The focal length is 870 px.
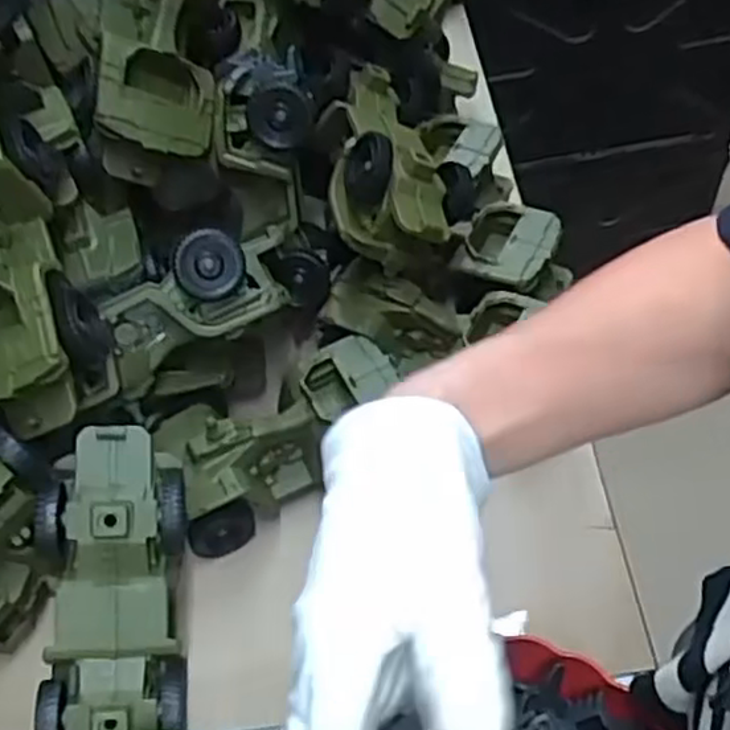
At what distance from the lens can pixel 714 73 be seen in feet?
3.891

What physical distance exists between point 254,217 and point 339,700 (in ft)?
1.447

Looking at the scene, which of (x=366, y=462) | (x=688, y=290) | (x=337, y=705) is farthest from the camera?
(x=688, y=290)

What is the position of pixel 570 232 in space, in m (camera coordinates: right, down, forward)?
(0.319, -0.204, 1.345)

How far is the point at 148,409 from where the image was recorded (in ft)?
2.019

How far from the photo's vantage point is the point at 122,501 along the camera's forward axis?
1.625 feet

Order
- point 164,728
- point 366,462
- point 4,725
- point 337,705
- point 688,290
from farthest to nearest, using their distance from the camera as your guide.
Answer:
point 4,725, point 164,728, point 688,290, point 366,462, point 337,705

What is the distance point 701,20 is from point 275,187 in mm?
757

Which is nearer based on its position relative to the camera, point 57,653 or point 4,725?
point 57,653

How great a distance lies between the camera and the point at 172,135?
1.913 feet

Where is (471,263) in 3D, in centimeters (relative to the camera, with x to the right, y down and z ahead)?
(7.8, -7.3, 63.3)

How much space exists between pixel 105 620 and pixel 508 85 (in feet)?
2.850

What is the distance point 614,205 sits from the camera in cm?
132.5

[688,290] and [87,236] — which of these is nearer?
[688,290]

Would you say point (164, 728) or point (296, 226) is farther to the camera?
point (296, 226)

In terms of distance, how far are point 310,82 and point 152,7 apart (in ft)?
0.389

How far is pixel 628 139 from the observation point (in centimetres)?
124.2

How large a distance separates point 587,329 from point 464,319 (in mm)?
266

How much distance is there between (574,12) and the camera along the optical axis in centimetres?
107.0

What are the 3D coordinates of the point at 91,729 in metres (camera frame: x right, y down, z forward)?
(-0.152, 0.203, 0.475)

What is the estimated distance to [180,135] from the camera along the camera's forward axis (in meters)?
0.586

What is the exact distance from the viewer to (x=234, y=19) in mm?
653

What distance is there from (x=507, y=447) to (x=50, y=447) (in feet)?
1.022
